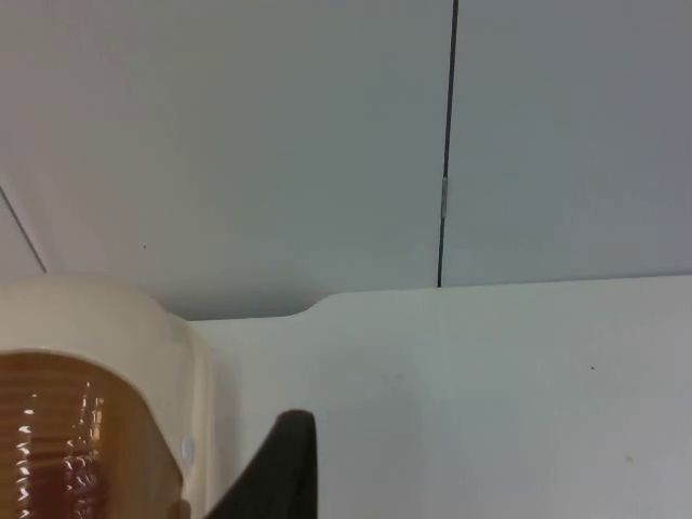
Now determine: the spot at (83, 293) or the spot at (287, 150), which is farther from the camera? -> the spot at (287, 150)
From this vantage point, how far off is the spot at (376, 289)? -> roughly 69.2 cm
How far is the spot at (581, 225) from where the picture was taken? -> roughly 62.9 cm
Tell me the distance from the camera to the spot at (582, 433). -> roughly 55.8 cm
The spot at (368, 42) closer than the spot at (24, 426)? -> nope
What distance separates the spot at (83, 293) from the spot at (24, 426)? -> roughly 8.2 cm
